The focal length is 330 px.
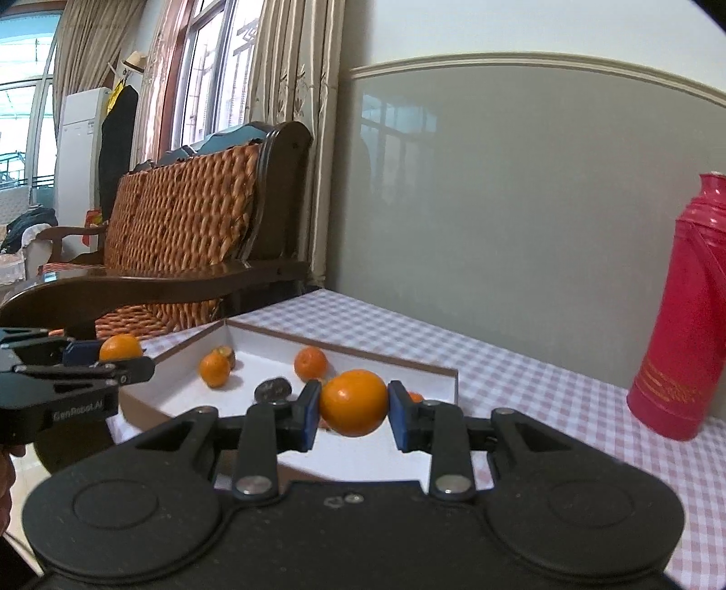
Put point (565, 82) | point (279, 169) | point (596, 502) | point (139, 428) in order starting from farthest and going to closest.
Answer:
1. point (279, 169)
2. point (565, 82)
3. point (139, 428)
4. point (596, 502)

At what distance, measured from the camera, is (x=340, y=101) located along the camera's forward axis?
724 millimetres

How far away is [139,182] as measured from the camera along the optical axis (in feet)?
4.191

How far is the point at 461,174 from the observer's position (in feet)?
1.920

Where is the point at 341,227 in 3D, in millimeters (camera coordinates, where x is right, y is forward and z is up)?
(-31, 800, 194)

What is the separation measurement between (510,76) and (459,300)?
1.494 ft

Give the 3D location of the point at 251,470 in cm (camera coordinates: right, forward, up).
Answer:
(-2.1, 6.1, -3.3)

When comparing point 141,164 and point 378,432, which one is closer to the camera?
point 378,432

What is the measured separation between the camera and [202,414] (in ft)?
0.280

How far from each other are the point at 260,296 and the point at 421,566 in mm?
715

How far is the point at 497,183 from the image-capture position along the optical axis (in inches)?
21.43

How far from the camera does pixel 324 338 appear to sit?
54.4cm

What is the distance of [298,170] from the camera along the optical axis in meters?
0.738

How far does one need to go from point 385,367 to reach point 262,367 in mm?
162

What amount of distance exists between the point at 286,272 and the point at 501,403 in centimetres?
52.0

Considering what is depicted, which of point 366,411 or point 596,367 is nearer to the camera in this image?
point 366,411

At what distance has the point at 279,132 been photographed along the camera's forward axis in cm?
66.0

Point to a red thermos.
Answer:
(681, 317)
